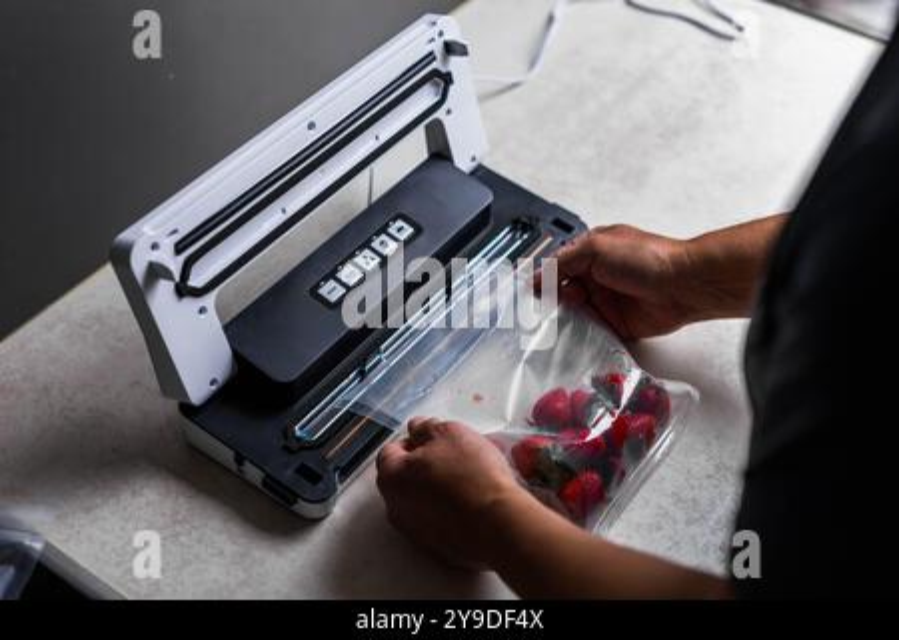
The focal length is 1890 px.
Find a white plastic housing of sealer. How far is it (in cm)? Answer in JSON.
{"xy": [334, 157], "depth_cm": 146.6}
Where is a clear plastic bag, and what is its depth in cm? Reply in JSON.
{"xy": [540, 401], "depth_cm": 146.2}
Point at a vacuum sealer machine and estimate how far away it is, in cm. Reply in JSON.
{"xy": [298, 317], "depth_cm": 146.2}
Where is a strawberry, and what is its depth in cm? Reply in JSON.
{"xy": [582, 495], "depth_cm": 139.8}
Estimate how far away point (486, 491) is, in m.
1.332
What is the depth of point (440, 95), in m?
1.546
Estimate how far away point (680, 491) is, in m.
1.451
